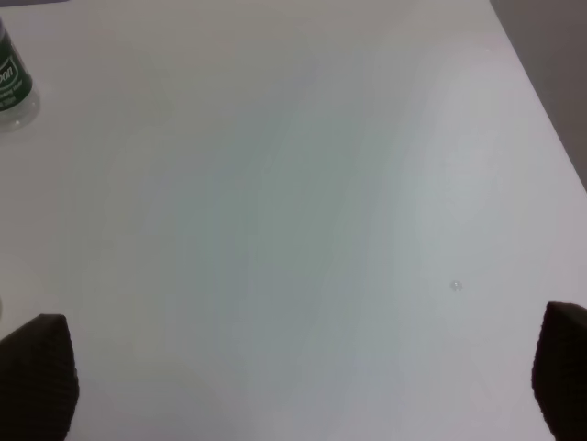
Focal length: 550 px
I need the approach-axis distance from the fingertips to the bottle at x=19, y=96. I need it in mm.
358 millimetres
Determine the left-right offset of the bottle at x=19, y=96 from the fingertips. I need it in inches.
left by 8.8 inches
